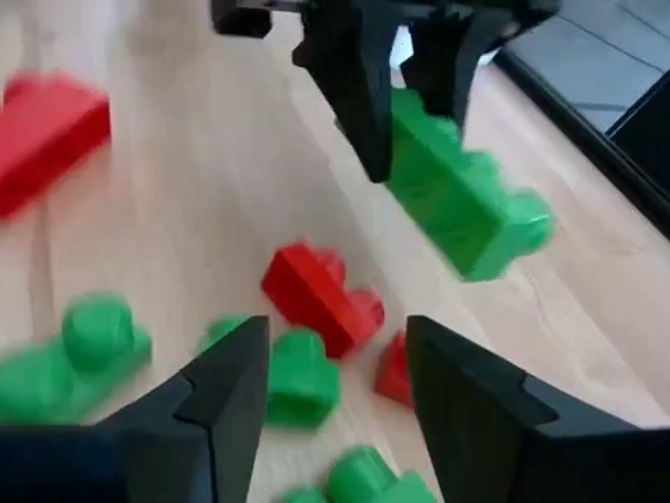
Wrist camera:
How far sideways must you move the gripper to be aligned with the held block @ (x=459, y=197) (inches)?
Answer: Best guess: 2.1 inches right.
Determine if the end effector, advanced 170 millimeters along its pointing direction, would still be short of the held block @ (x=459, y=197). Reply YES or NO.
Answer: NO.
